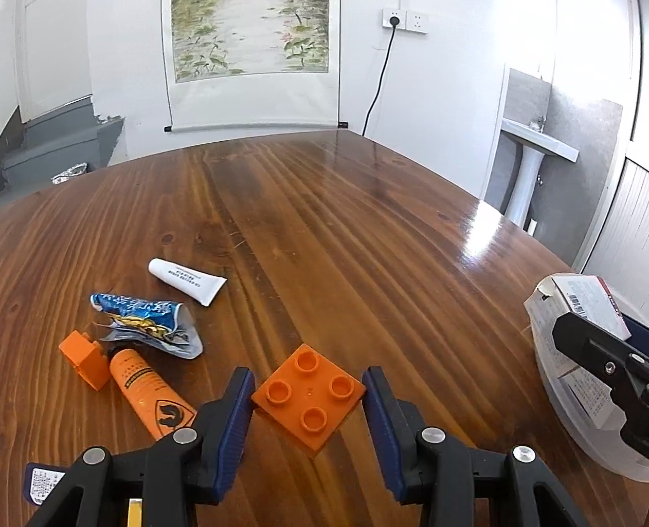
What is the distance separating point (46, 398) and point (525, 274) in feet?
1.548

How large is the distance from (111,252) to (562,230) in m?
2.248

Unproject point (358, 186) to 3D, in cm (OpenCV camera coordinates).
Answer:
(5.1, -11.4, 45.9)

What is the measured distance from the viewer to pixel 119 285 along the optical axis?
0.841 ft

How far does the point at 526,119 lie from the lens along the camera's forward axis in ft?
5.726

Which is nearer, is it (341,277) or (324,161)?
(341,277)

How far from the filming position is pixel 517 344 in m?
0.223

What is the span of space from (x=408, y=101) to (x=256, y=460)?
1.259 m

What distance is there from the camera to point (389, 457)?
0.072 meters

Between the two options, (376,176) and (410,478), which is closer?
(410,478)

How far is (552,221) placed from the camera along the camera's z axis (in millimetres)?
1751

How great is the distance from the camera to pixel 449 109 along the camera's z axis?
1088 mm

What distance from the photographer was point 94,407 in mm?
155

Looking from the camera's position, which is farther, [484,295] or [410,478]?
[484,295]

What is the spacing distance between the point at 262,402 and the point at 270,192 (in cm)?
36.5

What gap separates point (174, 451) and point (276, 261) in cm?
23.9

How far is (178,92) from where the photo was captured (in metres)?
1.118

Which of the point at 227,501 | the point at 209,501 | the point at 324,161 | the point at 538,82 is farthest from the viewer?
the point at 538,82

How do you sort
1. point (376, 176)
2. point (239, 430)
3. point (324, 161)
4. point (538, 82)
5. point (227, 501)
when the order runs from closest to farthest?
1. point (239, 430)
2. point (227, 501)
3. point (376, 176)
4. point (324, 161)
5. point (538, 82)

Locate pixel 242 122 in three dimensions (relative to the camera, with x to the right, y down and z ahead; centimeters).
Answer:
(-32.8, -59.5, 119.8)

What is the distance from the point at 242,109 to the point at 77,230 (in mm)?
1008

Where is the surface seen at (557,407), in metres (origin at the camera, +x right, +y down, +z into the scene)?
(0.161, 0.091, 0.154)

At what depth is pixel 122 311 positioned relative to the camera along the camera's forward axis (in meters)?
0.182
